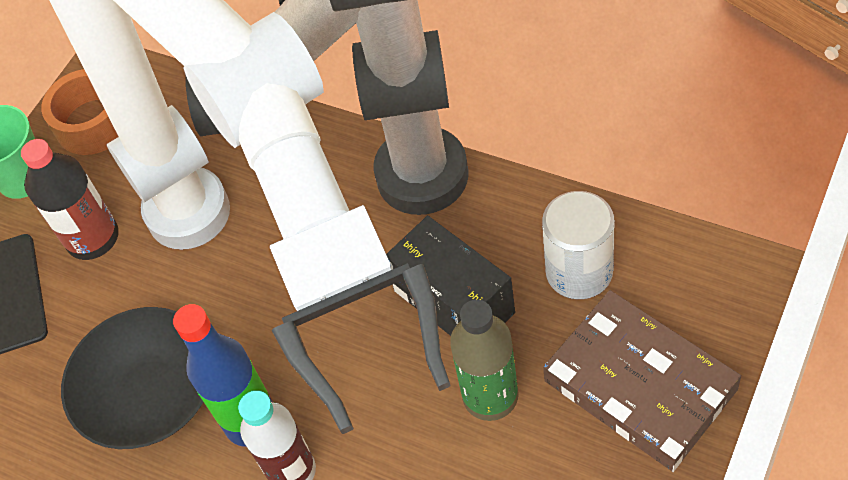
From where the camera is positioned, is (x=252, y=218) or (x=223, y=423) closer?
(x=223, y=423)

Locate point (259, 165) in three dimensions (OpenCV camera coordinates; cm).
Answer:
(-12.6, -5.7, 92.5)

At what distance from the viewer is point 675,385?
122.0 centimetres

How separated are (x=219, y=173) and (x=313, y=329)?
256 millimetres

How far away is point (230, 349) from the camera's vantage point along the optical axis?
1.157 meters

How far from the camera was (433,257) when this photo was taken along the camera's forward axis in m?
1.285

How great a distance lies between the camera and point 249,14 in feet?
8.990

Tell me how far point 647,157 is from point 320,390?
164.2 centimetres

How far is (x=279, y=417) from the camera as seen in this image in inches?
45.13

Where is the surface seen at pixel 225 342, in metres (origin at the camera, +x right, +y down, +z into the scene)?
(-0.189, 0.098, 1.153)

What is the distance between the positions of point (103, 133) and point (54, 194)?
0.188 meters

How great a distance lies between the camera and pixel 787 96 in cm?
244.2

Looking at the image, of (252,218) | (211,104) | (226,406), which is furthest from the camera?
(252,218)

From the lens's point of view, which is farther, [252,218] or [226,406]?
[252,218]

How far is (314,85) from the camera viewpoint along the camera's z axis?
3.137 feet

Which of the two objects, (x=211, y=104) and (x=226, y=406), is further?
(x=226, y=406)

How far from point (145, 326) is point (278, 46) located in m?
0.516

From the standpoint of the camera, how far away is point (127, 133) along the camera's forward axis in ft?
4.065

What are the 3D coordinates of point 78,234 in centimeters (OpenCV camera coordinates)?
(-39.5, -0.6, 138.7)

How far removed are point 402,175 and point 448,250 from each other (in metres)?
0.141

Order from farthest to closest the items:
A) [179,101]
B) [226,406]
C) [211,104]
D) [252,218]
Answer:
[179,101] → [252,218] → [226,406] → [211,104]

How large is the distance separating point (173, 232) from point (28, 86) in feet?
4.844

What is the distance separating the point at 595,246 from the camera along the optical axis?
123.5 centimetres
